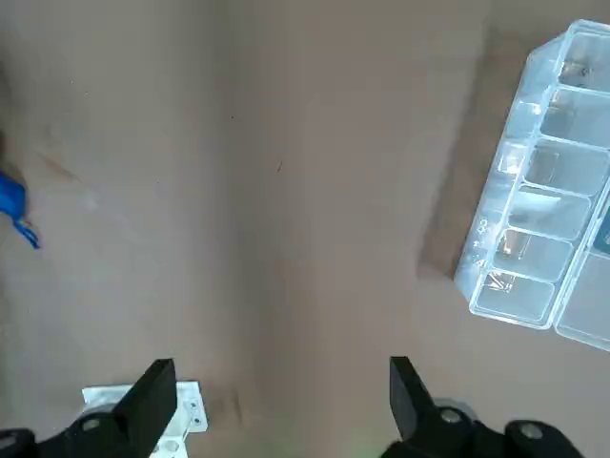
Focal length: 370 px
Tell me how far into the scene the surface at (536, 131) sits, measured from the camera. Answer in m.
0.426 m

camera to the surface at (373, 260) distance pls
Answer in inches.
22.6 in

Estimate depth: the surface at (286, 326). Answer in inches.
24.2 in

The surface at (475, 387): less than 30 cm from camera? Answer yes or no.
No

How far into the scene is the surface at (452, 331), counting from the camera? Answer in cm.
59.5 cm

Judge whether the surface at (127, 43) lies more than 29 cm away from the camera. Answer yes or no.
Yes

